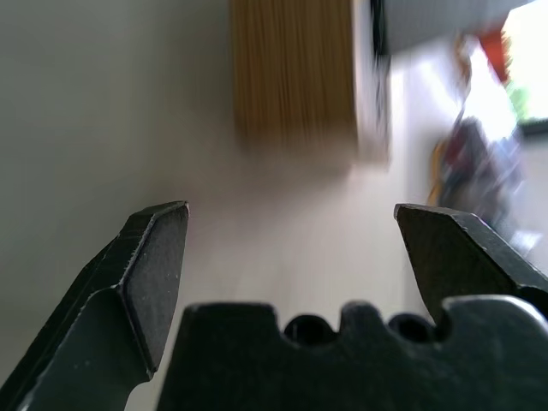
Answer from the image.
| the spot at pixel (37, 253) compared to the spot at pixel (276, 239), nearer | The spot at pixel (37, 253) |
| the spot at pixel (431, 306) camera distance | 8 centimetres |
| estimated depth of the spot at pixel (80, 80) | 9 centimetres |
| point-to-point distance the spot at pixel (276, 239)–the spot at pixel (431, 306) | 8 centimetres |
